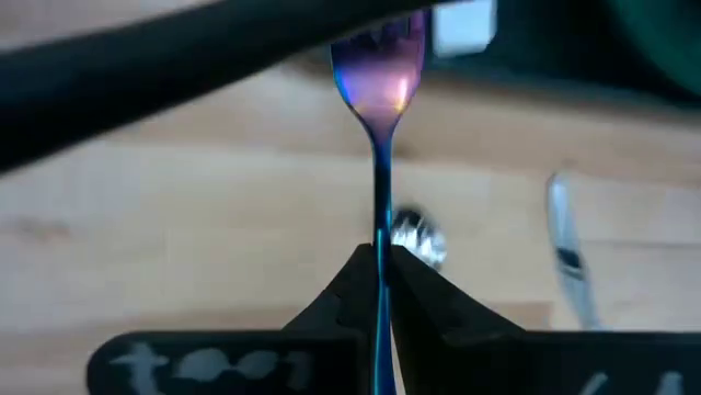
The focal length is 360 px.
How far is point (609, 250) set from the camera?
261mm

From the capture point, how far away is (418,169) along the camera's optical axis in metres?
0.23

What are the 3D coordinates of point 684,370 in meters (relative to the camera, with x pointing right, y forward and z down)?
(0.034, 0.037, 0.018)

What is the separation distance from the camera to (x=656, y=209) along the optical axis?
0.27 m

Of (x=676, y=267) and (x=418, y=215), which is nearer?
(x=418, y=215)

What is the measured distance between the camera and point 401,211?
0.22 m

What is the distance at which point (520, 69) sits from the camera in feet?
0.78

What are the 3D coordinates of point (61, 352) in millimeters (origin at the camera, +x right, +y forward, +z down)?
(-160, 192, 83)

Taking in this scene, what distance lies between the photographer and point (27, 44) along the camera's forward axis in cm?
18.6

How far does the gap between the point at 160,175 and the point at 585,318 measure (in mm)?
302

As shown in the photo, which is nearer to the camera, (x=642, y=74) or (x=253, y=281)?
(x=253, y=281)

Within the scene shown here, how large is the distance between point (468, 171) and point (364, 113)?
15.9cm

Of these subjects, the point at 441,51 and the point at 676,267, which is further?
the point at 676,267

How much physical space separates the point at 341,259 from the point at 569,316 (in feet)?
0.57

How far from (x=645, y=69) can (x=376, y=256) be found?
0.26 metres

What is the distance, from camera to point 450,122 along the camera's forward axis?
0.23 m

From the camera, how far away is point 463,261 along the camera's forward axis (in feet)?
0.78

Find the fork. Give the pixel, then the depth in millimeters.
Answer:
(380, 88), 97 millimeters
